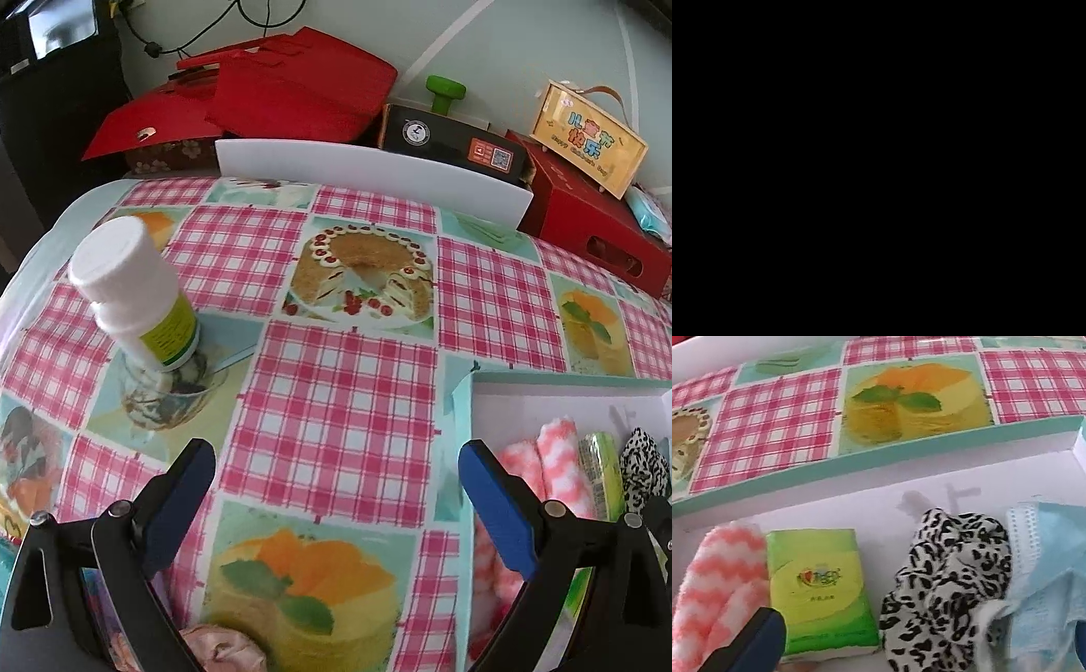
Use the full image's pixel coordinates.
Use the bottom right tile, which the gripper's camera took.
Query: depth from camera for pixel [823, 502]
Use cm.
Result: Approximately 22.0 cm.
Query: Which has the larger distance to the camera, pixel [719, 652] or pixel [911, 485]?
Result: Pixel [911, 485].
Query: I'm checking: pixel [807, 476] further than 12 cm from the camera? Yes or no?
Result: Yes.
Query: Assess if pixel [811, 404] is at a larger distance from the camera than pixel [841, 492]. Yes or no?
Result: Yes.
